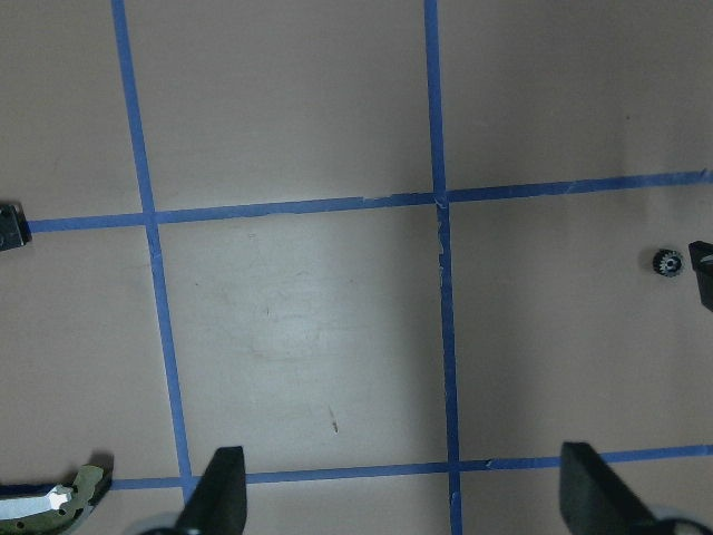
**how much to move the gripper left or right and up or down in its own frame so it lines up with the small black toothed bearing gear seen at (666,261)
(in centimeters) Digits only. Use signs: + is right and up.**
[23.4, 3.5]

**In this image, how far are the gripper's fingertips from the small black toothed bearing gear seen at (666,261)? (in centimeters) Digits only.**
35.5

